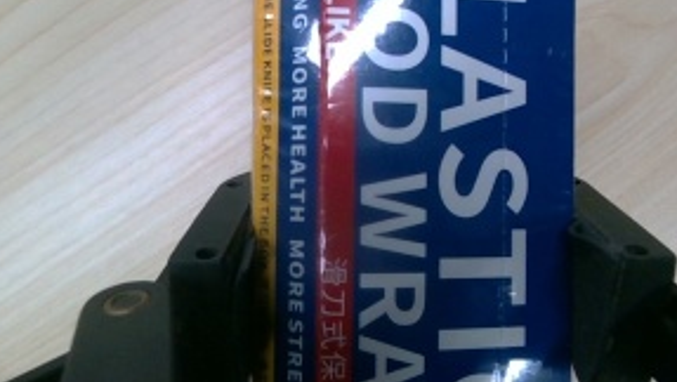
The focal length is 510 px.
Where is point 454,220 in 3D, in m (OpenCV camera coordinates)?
(0.018, 0.005, 0.081)

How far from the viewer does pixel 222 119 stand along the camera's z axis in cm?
17.3

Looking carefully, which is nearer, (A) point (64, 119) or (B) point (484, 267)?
(B) point (484, 267)

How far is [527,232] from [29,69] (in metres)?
0.163

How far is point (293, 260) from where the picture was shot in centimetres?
8.0

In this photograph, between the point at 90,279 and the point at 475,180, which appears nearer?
the point at 475,180

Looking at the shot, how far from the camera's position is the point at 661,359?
0.238 feet

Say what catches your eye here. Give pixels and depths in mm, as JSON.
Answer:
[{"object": "box", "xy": [413, 175], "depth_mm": 80}]

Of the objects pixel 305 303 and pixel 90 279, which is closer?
pixel 305 303

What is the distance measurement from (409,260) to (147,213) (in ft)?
0.397

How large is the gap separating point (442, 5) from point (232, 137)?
0.108 m

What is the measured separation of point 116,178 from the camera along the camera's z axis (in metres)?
0.173

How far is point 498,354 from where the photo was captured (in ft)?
0.267

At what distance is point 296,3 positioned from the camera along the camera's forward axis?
0.261 ft

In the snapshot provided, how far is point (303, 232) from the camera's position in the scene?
0.080 meters

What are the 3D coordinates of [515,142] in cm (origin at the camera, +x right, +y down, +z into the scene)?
(2.9, -0.8, 8.2)

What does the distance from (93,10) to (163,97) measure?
1.42 inches

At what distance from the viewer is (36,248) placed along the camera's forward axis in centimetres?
17.3
